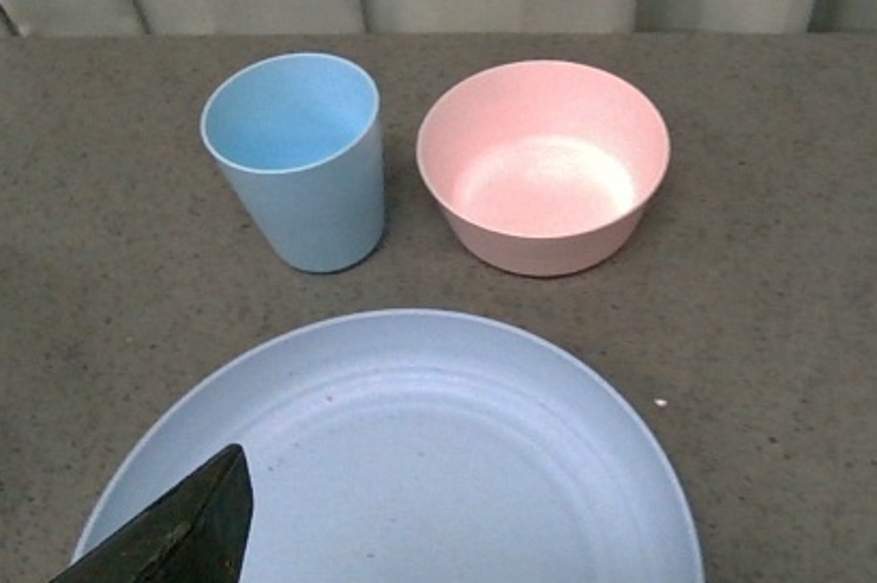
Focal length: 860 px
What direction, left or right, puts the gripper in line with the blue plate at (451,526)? Left!
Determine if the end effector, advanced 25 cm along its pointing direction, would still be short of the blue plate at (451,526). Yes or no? no
